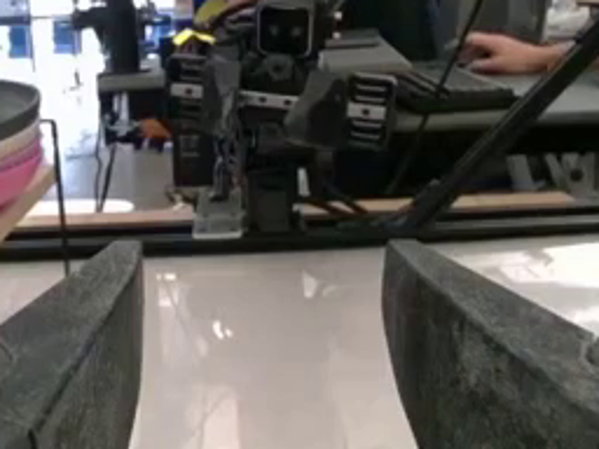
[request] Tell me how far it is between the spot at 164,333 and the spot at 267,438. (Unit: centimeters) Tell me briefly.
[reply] The spot at 267,438 lies at a distance from the spot at 164,333 of about 16.6 cm.
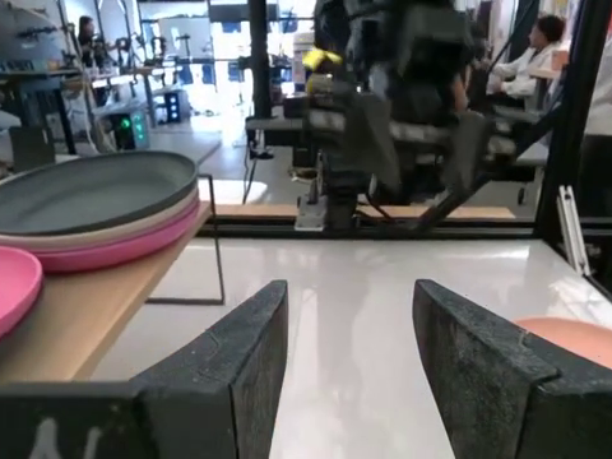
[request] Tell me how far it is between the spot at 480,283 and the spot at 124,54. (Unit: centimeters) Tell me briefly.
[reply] The spot at 124,54 lies at a distance from the spot at 480,283 of about 456.3 cm.
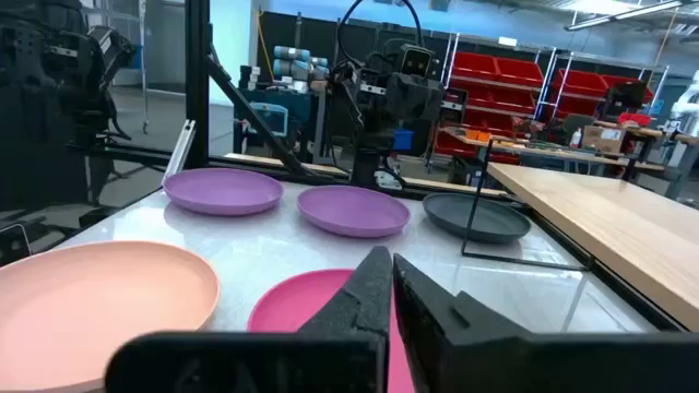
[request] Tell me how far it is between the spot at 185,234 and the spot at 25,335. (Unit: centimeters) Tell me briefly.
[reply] The spot at 25,335 lies at a distance from the spot at 185,234 of about 20.4 cm.
